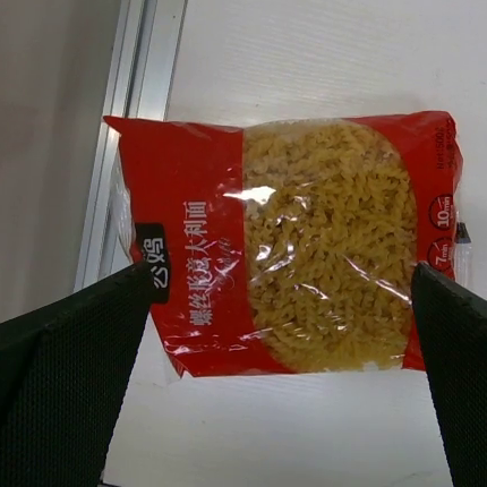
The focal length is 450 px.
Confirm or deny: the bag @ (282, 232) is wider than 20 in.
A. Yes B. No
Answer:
B
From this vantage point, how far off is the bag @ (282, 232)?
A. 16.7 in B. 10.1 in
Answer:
B
